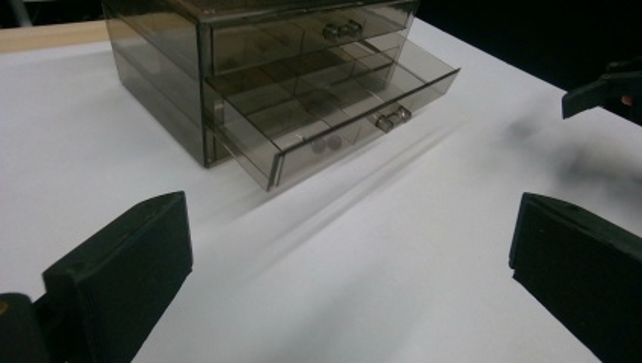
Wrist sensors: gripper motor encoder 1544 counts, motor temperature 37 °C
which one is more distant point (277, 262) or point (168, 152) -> point (168, 152)
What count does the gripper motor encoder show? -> 1544 counts
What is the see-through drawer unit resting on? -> The drawer unit is on a white tabletop.
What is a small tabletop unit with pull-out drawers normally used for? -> It is normally used for storing and organising small items.
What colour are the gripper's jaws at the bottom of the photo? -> Black
